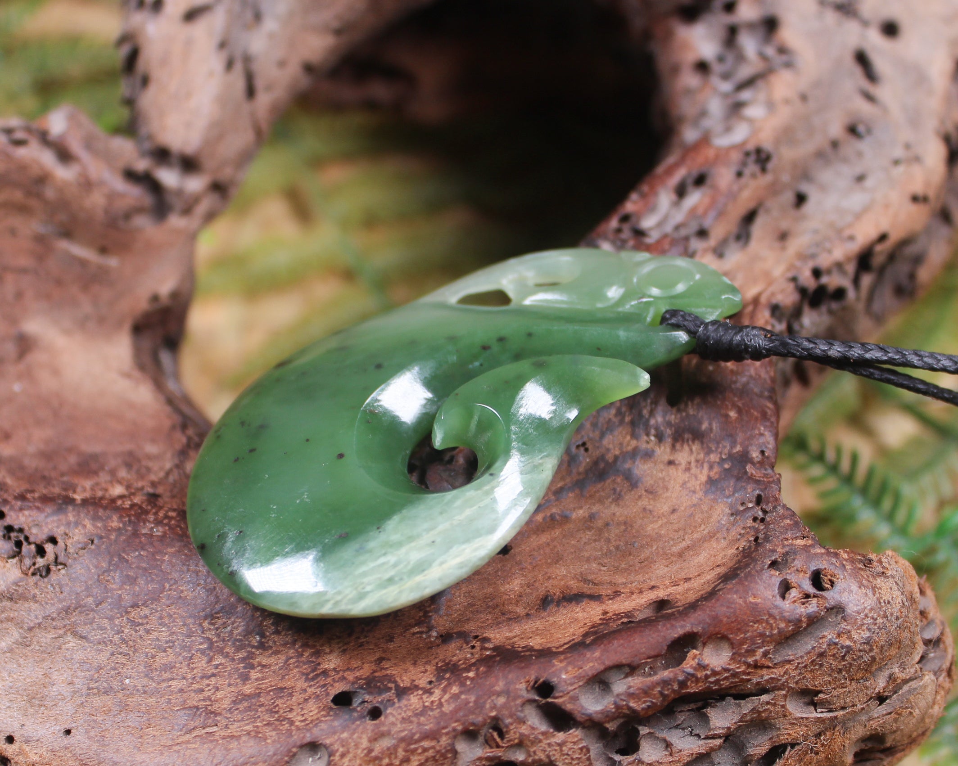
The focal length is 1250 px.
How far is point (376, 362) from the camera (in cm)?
11.5
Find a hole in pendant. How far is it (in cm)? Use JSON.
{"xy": [442, 466], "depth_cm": 11.7}
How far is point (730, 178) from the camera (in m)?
0.132
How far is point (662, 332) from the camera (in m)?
0.113
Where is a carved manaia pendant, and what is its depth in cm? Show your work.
Position in the image: (409, 383)
Edges: (206, 563), (700, 264)
Apparent span = sqrt((700 - 206)^2 + (563 - 264)^2) = 577 px
True span ≈ 5.0 cm
Depth = focal length * true span / apparent span = 1250 * 5.0 / 577 = 10.8 cm
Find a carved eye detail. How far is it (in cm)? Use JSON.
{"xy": [666, 277], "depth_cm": 11.8}
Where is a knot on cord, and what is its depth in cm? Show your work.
Position in the image: (721, 338)
Edges: (662, 320), (770, 352)
Apparent span = sqrt((770 - 662)^2 + (352 - 320)^2) = 113 px
True span ≈ 1.0 cm
Depth = focal length * true span / apparent span = 1250 * 1.0 / 113 = 11.1 cm
